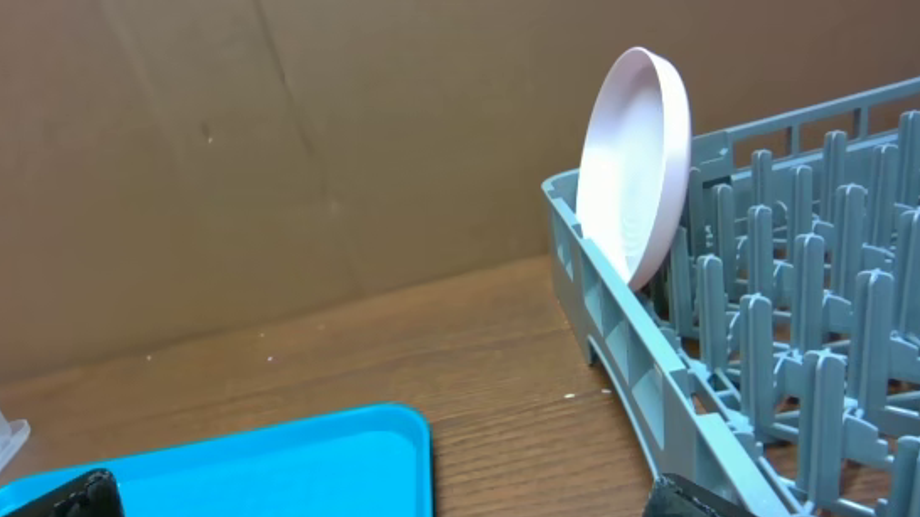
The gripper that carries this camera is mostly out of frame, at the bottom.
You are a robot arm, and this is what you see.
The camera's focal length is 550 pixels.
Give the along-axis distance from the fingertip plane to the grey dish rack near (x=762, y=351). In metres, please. 0.168 m
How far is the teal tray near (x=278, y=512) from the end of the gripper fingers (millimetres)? 305 mm
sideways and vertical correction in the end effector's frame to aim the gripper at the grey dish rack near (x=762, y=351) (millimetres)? right 191 mm; down 66 mm
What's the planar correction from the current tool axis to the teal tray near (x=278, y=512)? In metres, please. left 0.071 m; down 0.214 m
